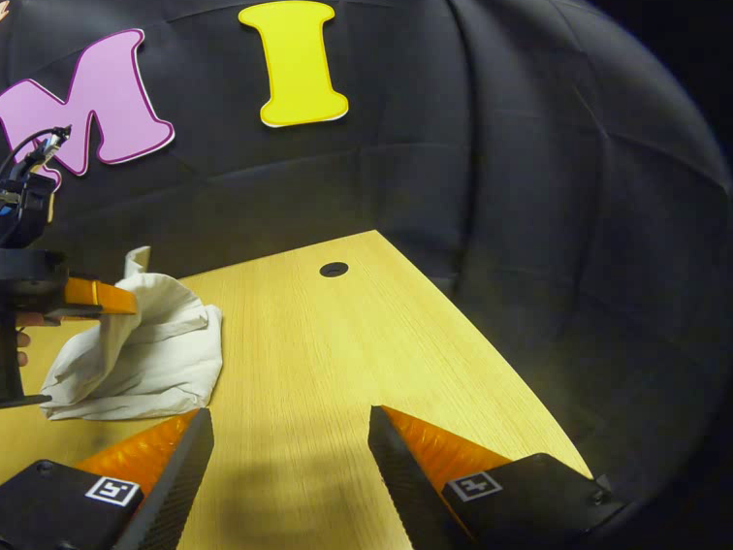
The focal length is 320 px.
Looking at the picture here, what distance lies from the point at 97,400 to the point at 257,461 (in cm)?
27.5

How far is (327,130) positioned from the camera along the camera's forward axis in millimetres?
520

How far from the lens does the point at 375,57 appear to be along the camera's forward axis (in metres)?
0.450

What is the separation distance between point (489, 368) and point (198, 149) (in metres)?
0.587

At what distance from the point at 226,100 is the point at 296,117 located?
13.0cm

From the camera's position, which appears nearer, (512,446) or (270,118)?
(512,446)

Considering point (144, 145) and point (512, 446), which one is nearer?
point (512, 446)

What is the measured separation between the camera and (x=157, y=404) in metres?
0.285

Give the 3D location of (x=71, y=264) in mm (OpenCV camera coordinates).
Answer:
(-642, -32, 454)

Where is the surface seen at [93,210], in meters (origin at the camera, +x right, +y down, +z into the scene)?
(-0.519, -0.154, 0.418)

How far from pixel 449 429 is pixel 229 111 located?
0.606m

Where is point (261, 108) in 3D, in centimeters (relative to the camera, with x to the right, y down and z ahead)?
(-16.3, -33.5, 44.8)

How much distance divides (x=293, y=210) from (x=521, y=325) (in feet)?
1.866

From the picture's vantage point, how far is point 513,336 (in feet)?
2.150

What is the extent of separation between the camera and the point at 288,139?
0.505 m

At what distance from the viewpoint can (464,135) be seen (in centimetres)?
58.2

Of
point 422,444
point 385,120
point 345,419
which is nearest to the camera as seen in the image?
point 422,444

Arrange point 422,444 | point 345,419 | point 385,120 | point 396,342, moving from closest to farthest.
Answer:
point 422,444
point 345,419
point 396,342
point 385,120

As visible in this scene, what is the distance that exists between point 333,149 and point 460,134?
27.9 centimetres

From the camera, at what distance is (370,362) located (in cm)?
36.3

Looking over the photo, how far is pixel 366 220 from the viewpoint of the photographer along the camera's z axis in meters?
0.684

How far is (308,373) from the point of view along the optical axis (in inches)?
13.97

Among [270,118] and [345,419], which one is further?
[270,118]
